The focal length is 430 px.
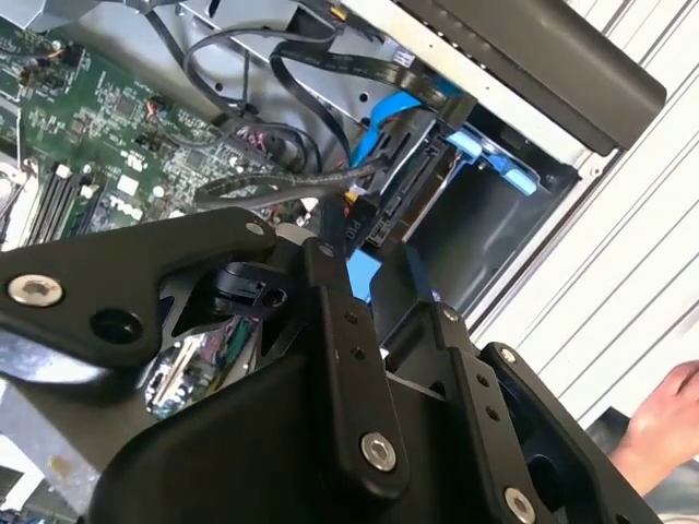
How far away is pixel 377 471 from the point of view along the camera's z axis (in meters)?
0.062

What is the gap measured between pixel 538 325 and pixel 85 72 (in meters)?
0.429

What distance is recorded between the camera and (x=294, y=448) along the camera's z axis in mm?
68

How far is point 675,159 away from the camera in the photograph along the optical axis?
34.8cm

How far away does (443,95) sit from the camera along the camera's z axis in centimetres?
16.5

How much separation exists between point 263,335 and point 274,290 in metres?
0.012

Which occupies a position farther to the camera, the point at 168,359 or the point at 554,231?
the point at 168,359

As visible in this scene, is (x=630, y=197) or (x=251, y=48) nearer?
(x=251, y=48)

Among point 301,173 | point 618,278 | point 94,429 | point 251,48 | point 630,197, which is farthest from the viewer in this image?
point 618,278

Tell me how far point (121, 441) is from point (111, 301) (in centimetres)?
2.2

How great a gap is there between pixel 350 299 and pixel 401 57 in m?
0.144

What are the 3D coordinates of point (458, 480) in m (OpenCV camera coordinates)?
(0.019, 0.039, 0.075)

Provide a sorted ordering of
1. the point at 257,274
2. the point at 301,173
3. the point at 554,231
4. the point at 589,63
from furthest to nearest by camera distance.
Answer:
the point at 301,173 → the point at 554,231 → the point at 589,63 → the point at 257,274

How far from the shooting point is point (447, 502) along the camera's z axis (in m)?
0.070

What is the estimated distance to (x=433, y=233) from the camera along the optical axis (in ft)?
1.019

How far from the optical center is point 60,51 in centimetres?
29.3

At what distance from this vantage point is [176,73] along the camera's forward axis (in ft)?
1.032

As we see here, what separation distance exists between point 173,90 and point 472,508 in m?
0.334

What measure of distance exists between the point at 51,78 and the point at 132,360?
330 mm

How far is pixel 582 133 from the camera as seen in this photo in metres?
0.179

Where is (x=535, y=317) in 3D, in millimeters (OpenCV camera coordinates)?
(176, 54, 405)

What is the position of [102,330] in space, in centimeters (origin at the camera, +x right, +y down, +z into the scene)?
(-3.8, 1.1, 6.7)

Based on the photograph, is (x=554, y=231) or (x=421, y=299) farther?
(x=554, y=231)
